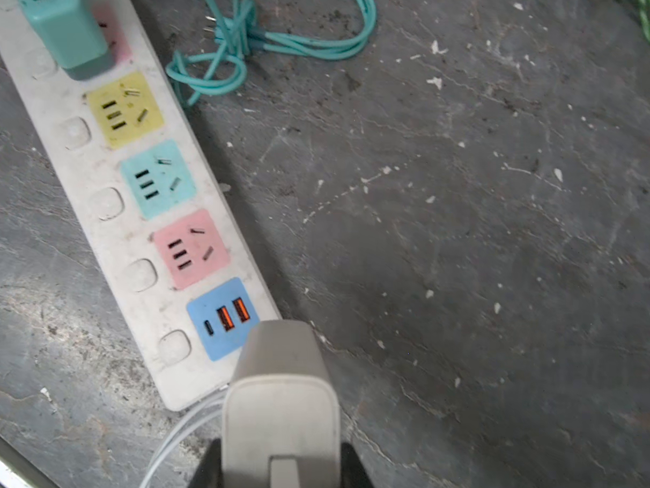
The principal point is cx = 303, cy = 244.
Can you work out the 3D position of the plug relative to the camera? Please use x right, y down, z forward and give the numbers in cm. -> [-0.2, 3.2, 7.8]
position of the strip wrt camera, x right, y down, z forward, units cm? -> [-10.1, -2.5, 20.1]
